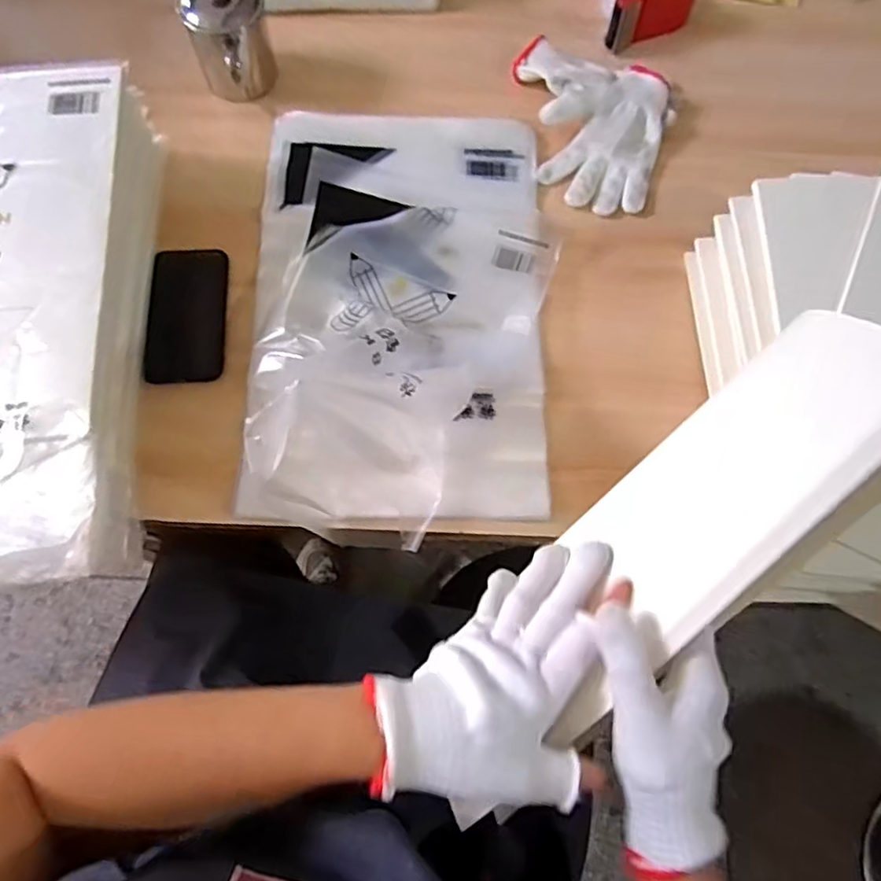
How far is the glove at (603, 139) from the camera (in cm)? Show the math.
Edge pixels: (512, 69), (674, 118)
Actual size ≈ 20.0 cm
Size in the image = √((674 - 512)² + (118 - 69)²) = 169 px
Focal length ≈ 620 px
Depth = focal length · actual size / size in the image = 620 · 20.0 / 169 = 73.4 cm
